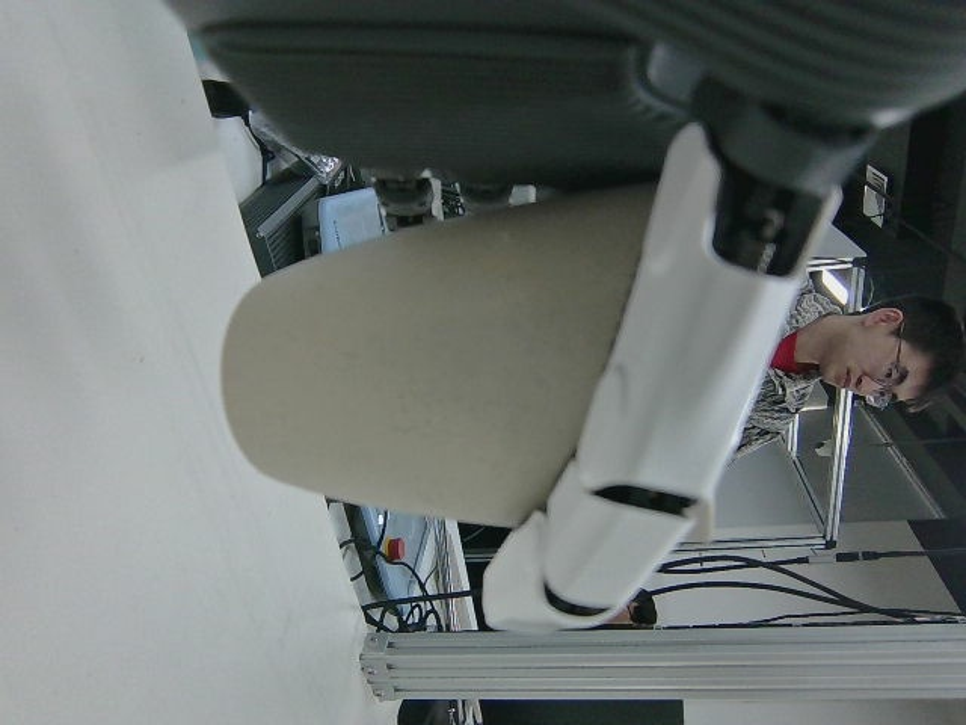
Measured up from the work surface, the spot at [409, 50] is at twenty-four centimetres.
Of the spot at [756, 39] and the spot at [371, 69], the spot at [756, 39] is higher.
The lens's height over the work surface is twenty-six centimetres.
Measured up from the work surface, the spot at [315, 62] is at twenty-three centimetres.
